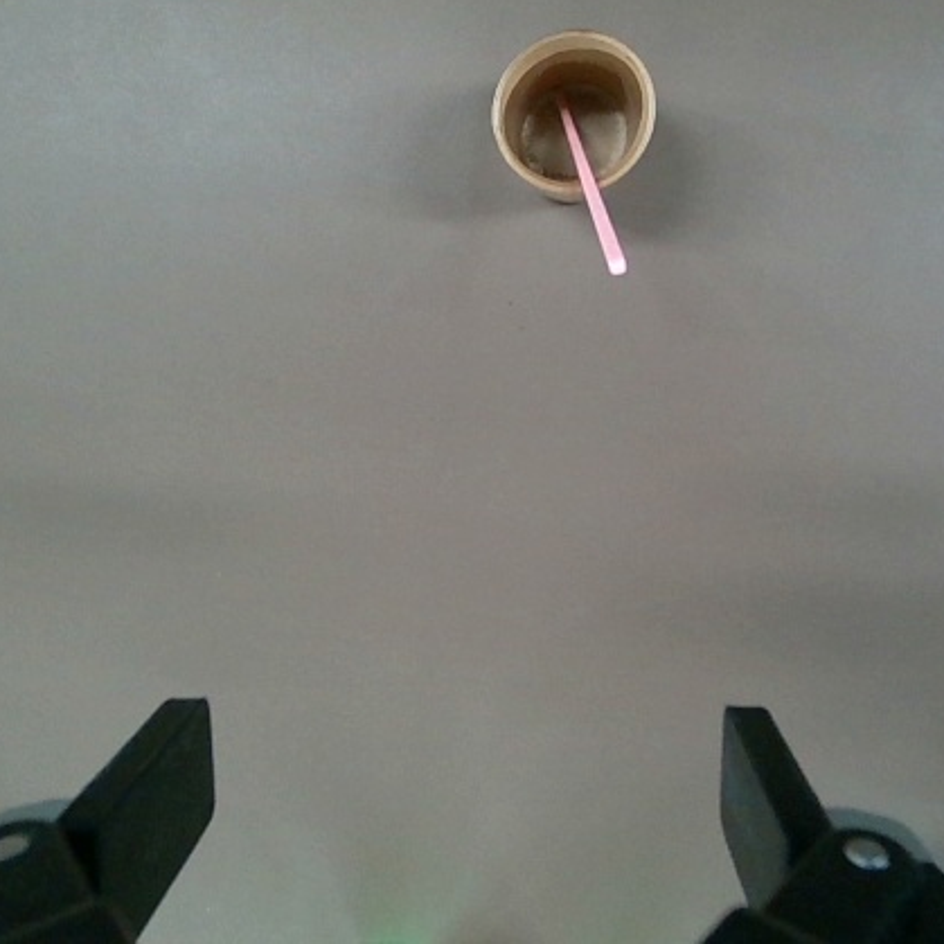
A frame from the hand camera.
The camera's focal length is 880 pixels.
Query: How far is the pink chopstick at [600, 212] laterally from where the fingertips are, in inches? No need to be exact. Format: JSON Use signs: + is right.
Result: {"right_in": 2}
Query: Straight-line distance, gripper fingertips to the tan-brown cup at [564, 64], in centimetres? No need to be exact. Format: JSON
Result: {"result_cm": 39}
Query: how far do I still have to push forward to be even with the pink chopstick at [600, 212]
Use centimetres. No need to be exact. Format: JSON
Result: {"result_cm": 26}
